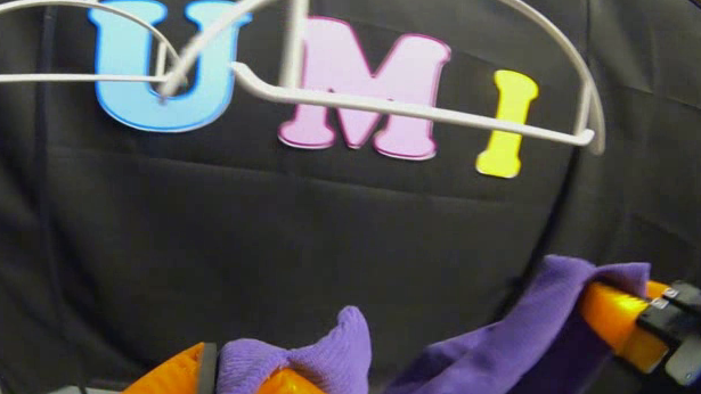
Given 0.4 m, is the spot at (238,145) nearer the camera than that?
No.
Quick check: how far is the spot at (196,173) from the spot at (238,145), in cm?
10.6 cm.
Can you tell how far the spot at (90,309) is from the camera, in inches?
27.1 in.
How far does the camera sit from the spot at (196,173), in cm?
66.0 cm.
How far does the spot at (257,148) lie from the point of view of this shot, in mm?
677 mm.
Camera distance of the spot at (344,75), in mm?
687 mm.
